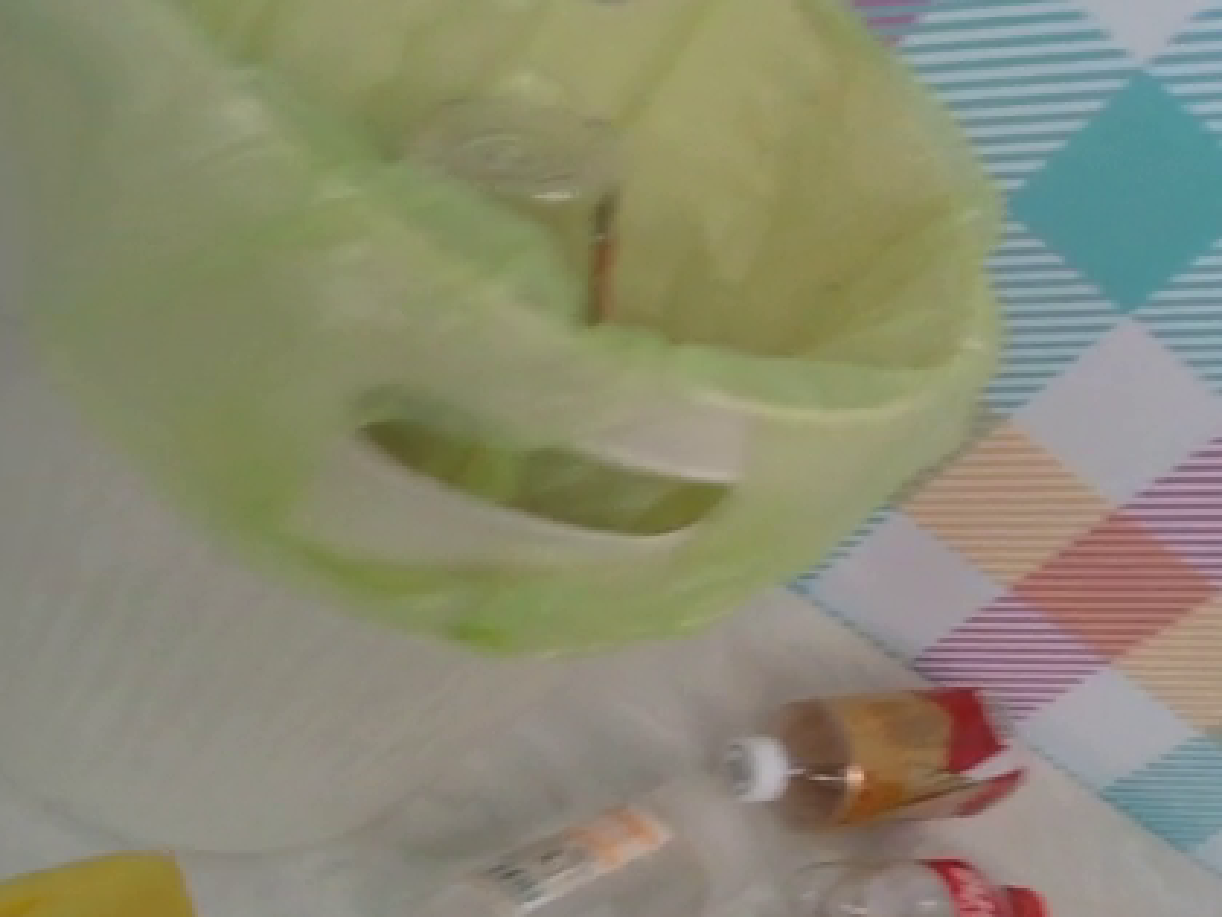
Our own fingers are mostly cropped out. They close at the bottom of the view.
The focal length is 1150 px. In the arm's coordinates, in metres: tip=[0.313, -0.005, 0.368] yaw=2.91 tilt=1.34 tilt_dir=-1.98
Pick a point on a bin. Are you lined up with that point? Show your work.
Bin: pixel (225, 275)
Spot straight below the gripper: below the picture
Gap right in the picture ≈ -0.063 m
Gap up in the picture ≈ 0.126 m
Picture right, in the arm's axes = (cos(yaw), sin(yaw)) = (cos(2.91), sin(2.91)) = (-0.973, 0.230)
Picture up, in the arm's axes = (-sin(yaw), cos(yaw)) = (-0.230, -0.973)
Move = gap right · picture right + gap up · picture up = -0.063 · (-0.973, 0.230) + 0.126 · (-0.230, -0.973) = (0.032, -0.137) m
Goal = tip + move = (0.313, -0.005) + (0.032, -0.137) = (0.345, -0.142) m
Distance to move = √(0.032² + (-0.137)²) = 0.141 m
Lined up (within 0.02 m)? 0.141 ≥ 0.02, so no
